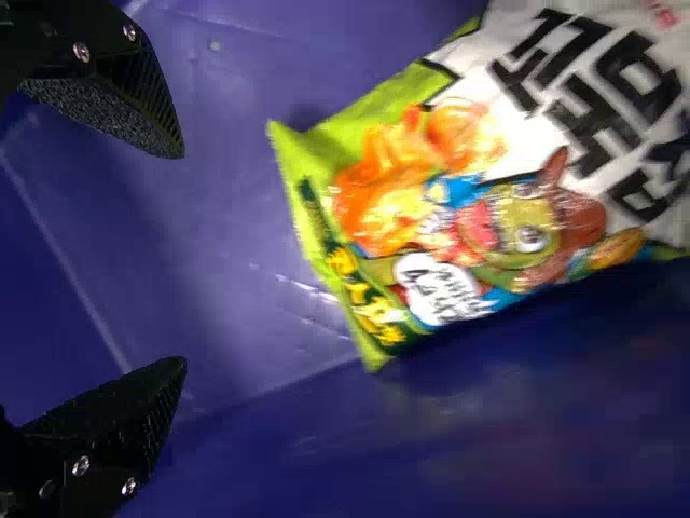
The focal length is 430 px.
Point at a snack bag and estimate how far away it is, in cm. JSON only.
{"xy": [515, 166], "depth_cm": 21.5}
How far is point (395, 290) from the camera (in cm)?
25.7
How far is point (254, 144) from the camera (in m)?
0.31
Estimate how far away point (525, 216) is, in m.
0.22
